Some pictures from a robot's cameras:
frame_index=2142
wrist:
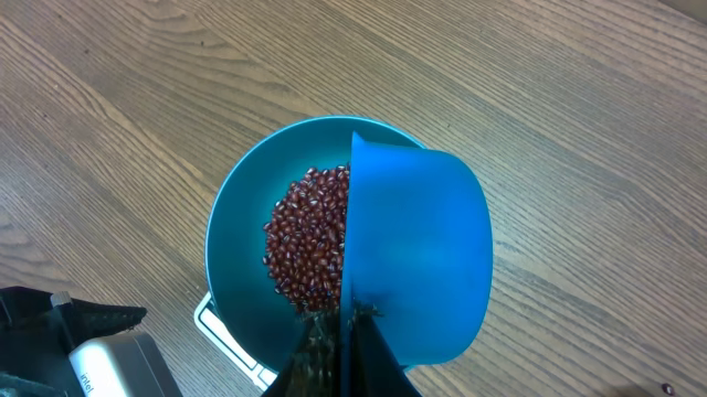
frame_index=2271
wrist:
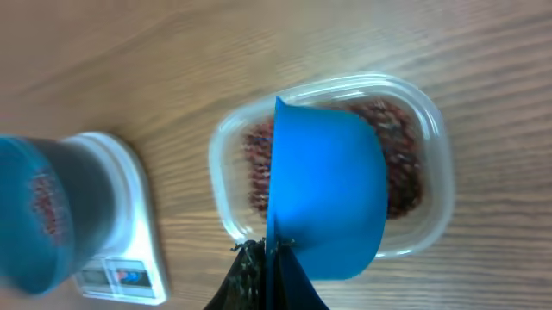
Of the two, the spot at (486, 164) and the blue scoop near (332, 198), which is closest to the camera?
the blue scoop near (332, 198)
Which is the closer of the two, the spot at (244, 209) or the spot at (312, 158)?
the spot at (312, 158)
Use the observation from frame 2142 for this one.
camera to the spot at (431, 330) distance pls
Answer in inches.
4.1 in
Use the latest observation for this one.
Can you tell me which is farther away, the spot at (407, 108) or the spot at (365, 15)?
the spot at (365, 15)
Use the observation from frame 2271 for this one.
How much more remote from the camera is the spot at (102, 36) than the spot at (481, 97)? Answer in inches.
5.6 in
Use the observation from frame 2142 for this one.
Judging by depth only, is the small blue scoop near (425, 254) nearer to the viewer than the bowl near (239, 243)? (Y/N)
Y
